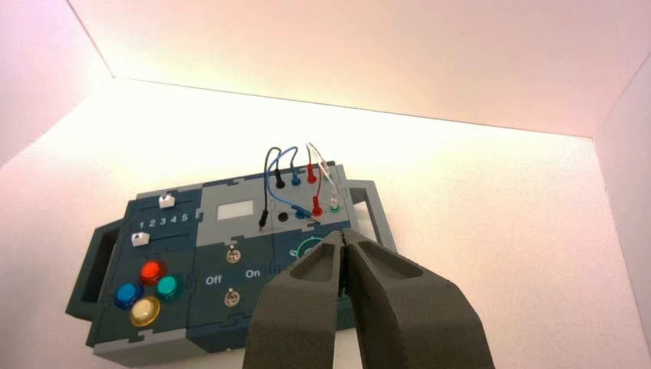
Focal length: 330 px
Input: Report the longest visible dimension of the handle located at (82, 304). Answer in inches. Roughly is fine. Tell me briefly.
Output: A ruler laid along the handle located at (82, 304) would read about 5 inches.
